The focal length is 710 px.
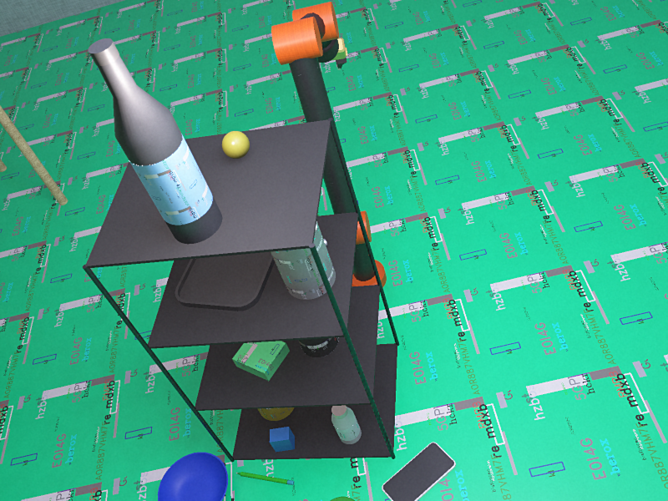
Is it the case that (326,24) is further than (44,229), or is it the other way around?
(44,229)

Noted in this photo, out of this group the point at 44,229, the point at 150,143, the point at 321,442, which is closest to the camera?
the point at 150,143

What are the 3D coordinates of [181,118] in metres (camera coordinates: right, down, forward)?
(-0.515, -0.444, 2.385)

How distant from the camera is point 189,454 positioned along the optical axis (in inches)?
58.21

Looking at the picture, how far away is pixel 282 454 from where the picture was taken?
1459 millimetres

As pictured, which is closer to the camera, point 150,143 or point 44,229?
point 150,143

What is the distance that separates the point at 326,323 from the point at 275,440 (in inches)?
16.88

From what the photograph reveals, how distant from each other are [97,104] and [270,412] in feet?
5.18

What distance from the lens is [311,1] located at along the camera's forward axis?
8.909ft

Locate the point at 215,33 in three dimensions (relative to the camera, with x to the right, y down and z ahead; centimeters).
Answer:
(-45.9, -83.6, 272.3)

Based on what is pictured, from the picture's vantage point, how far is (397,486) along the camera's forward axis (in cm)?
135.4

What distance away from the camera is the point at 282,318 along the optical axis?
1148mm

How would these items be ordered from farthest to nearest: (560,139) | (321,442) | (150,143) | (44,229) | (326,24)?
(44,229), (560,139), (321,442), (326,24), (150,143)

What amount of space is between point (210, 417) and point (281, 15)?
5.571 ft

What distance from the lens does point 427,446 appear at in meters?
1.39

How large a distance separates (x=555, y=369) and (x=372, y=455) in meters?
0.41

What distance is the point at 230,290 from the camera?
3.977 feet

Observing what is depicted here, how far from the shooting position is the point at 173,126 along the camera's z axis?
89.0 cm

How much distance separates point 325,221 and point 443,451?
0.51 meters

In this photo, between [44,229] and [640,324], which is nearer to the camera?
[640,324]

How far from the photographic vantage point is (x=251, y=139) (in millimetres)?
1134

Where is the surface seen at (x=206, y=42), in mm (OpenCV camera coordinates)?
(-486, -795, 2695)

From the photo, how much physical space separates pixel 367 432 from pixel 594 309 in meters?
0.55
